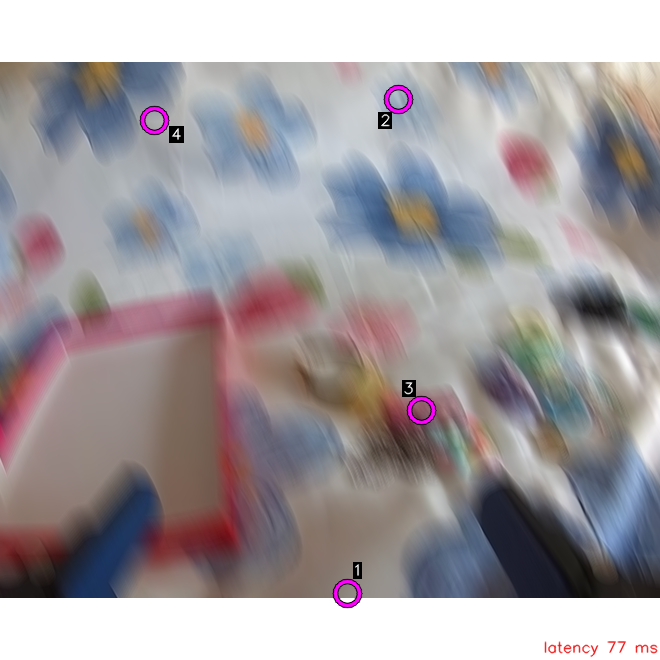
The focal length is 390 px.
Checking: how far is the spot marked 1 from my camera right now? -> roughly 152 millimeters
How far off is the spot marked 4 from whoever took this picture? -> roughly 513 millimeters
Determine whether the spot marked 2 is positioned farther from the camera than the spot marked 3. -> yes
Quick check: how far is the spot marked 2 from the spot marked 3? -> roughly 571 millimeters
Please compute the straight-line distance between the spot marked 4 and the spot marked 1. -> roughly 656 millimeters
